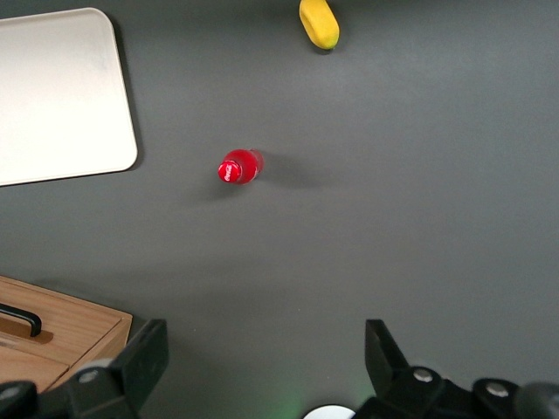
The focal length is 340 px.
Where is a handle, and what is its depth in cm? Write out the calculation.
Location: (28, 316)
Endpoints: (6, 305), (40, 331)
Size in pixels = sqrt((40 - 6)^2 + (331 - 305)^2) = 43 px
Real size: about 7.1 cm
Depth = focal length * real size / size in pixels = 340 * 7.1 / 43 = 56.1 cm
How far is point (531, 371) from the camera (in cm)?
67.7
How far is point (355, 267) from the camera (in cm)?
63.3
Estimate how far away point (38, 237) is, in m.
0.629
